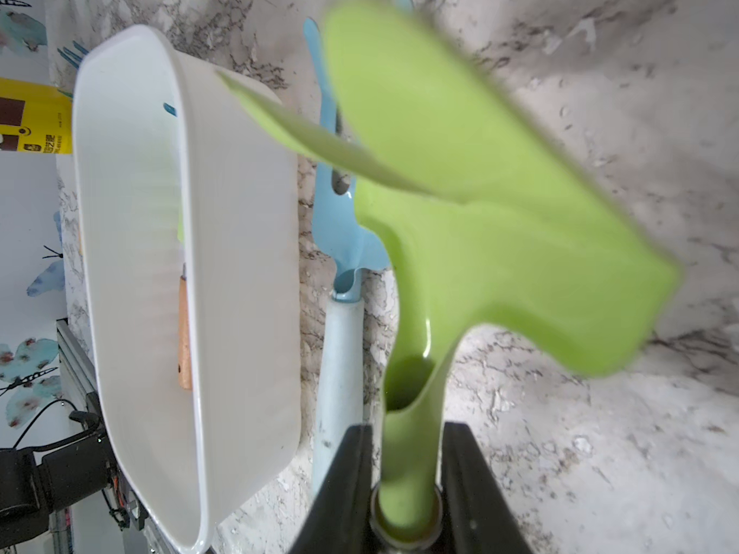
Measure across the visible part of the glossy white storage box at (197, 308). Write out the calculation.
Physical span ≈ 19.5 cm
Edges: (176, 51), (215, 526)
Apparent span = √((215 - 176)² + (526 - 51)²) = 477 px
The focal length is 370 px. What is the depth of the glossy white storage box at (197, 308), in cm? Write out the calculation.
Depth = focal length × physical span / apparent span = 370 × 19.5 / 477 = 15.1 cm
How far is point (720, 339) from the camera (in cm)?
10.0
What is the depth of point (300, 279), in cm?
20.9
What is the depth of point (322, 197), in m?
0.183
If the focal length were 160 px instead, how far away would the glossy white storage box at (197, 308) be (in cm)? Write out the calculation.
Depth = focal length × physical span / apparent span = 160 × 19.5 / 477 = 6.5 cm
